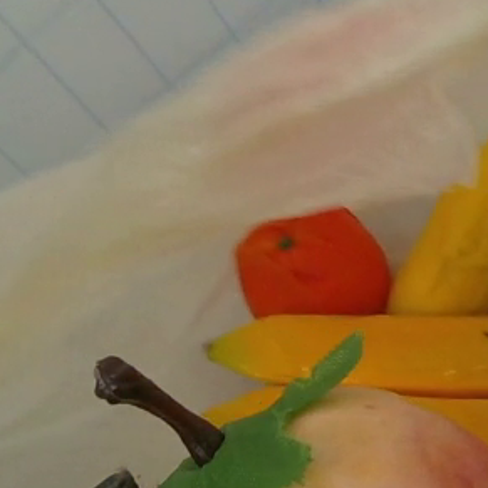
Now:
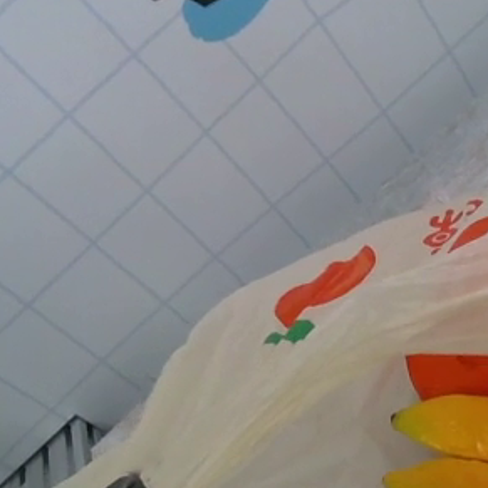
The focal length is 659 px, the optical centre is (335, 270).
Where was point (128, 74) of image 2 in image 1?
out of view
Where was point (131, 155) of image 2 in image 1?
out of view
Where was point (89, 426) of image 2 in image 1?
out of view
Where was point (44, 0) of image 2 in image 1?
out of view
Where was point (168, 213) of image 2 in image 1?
out of view
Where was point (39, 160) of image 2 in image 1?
out of view
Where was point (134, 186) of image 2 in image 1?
out of view
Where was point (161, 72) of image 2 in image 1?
out of view
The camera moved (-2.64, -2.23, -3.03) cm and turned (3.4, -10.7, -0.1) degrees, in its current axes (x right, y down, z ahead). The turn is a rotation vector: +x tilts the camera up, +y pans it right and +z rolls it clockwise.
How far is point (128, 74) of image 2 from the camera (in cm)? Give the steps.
Same point in image 1: out of view, so can't triangulate
Estimated depth ≈ 51.5 cm
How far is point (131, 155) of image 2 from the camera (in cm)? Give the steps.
Same point in image 1: out of view, so can't triangulate
Estimated depth ≈ 54.2 cm
